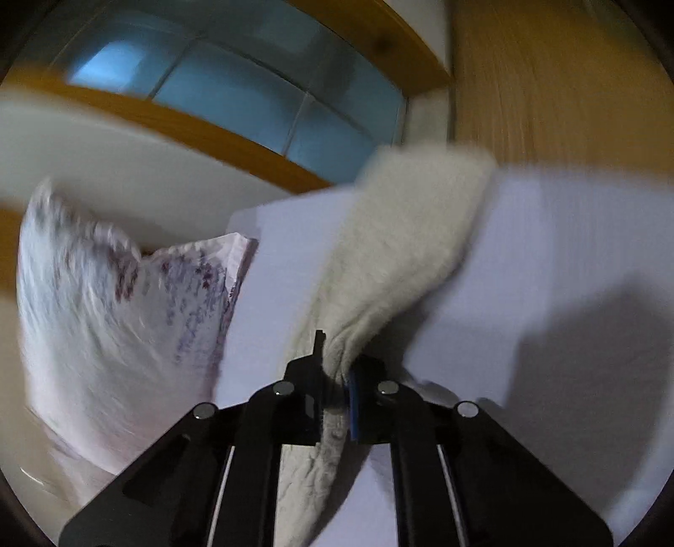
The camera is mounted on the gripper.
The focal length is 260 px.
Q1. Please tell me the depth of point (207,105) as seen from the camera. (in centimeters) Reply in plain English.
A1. Approximately 42.6 centimeters.

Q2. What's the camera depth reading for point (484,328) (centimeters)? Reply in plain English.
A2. Around 12.2 centimeters.

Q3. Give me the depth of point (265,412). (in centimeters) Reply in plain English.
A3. The depth is 6.8 centimeters.

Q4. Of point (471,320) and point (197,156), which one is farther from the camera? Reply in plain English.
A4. It would be point (197,156).

